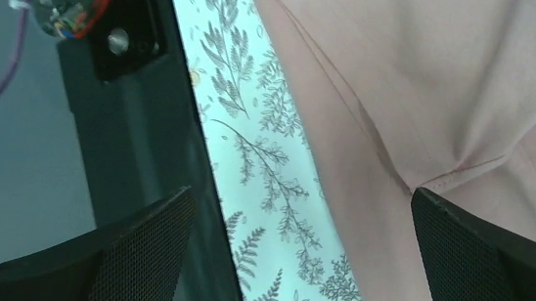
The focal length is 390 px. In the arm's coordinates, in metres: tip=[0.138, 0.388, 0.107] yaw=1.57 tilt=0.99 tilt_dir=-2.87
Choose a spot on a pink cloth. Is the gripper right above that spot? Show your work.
Pink cloth: at (434, 32)
Spot straight below the gripper: (359, 187)
Offset right in the image ~ 0.045 m
Offset up in the image ~ 0.087 m
Image right, in the arm's axes = (cos(yaw), sin(yaw)) = (cos(1.57), sin(1.57)) = (0.001, 1.000)
Image up, in the arm's axes = (-sin(yaw), cos(yaw)) = (-1.000, 0.001)
Move = offset right * image right + offset up * image up = 0.045 * (0.001, 1.000) + 0.087 * (-1.000, 0.001) = (-0.087, 0.045) m
Goal = tip + move = (0.138, 0.388) + (-0.087, 0.045) = (0.051, 0.433) m
Length of the move = sqrt((-0.087)**2 + 0.045**2) = 0.098 m
Lined up (within 0.02 m)? 0.098 >= 0.02, so no
